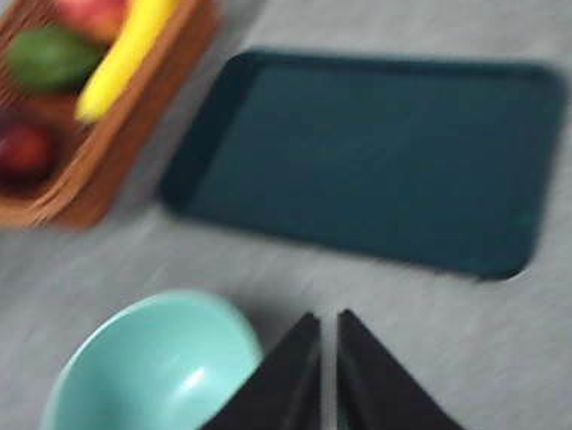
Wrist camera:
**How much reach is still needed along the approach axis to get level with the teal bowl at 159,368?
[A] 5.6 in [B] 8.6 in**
B

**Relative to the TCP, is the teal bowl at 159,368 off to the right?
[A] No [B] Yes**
A

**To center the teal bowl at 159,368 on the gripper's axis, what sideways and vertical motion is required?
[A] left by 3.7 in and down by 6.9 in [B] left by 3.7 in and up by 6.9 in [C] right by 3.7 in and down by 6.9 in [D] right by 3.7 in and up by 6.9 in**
A

